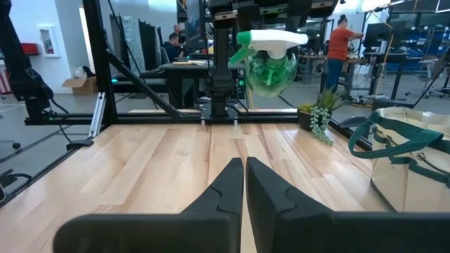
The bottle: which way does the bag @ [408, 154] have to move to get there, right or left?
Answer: left
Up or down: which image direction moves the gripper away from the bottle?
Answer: down
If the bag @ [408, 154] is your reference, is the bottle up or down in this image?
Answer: up
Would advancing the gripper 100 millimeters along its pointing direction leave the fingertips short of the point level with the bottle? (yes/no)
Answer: yes
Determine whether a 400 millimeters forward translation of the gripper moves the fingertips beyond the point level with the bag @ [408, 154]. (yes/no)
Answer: yes
